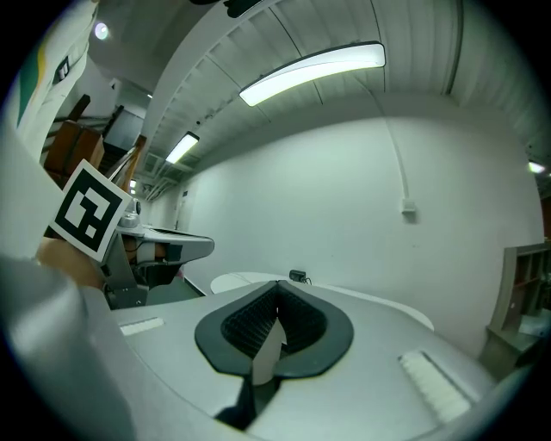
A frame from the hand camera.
Find the distance between the spot at <288, 108> and the camera.
A: 237 centimeters B: 138 centimeters
B
Please tell me the depth of the spot at <205, 290> as seen from the camera.
A: 37 centimeters B: 158 centimeters C: 77 centimeters D: 326 centimeters
B
Looking at this photo, what's the depth of the spot at <197, 212>?
A: 425 centimeters B: 105 centimeters C: 212 centimeters D: 856 centimeters
C
Looking at this photo, would you say the spot at <320, 244> is nearer to the camera than the spot at <371, 247>?
A: Yes B: No
B
Please give distance of the spot at <205, 290> from the spot at <197, 212>.
A: 132 centimeters B: 47 centimeters C: 79 centimeters
A
I want to know how far the spot at <388, 205> is from the camera.
A: 35 centimeters B: 72 centimeters
B
